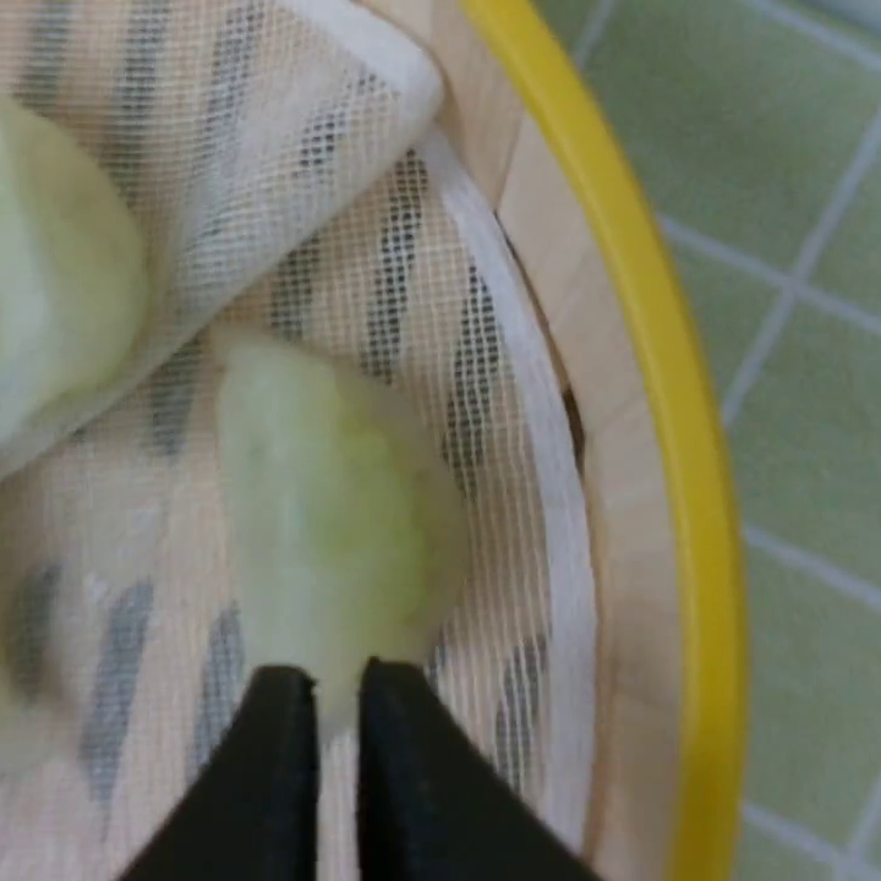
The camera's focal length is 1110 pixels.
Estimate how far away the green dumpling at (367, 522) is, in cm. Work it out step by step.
Physical span ≈ 2.9 cm
Opposite edges: (230, 540), (462, 510)
Span in the image = √((462 − 230)² + (540 − 510)²) = 234 px
Distance = focal length × physical span / span in the image = 1110 × 2.9 / 234 = 13.8 cm
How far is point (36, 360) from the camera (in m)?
0.13
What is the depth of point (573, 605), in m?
0.14
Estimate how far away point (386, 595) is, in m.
0.13
